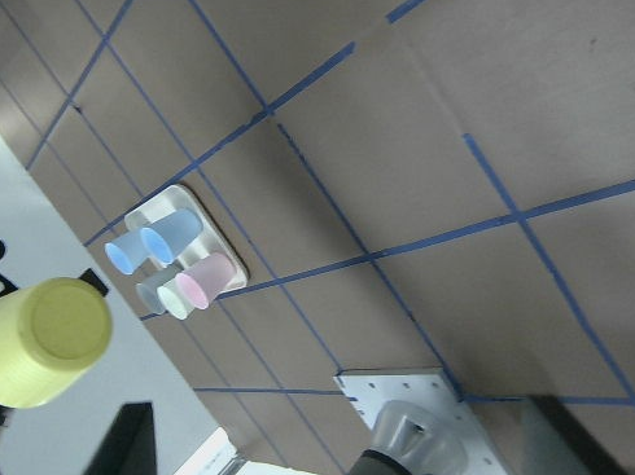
- If I wanted my jaws lined up with the yellow cup near <33, 341>, how far would I slide sideways? Use inches.
- 7.6 inches to the left
- From the tips of the fingers, how far forward along the approach axis is the yellow cup near <33, 341>? Use inches.
- around 10.0 inches
